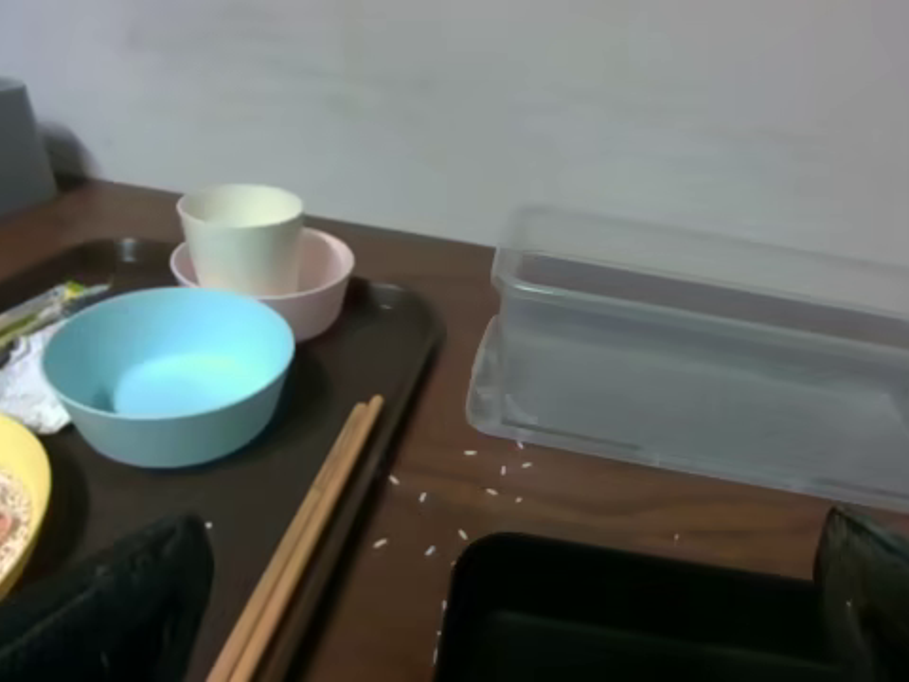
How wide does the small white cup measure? 6.5 cm
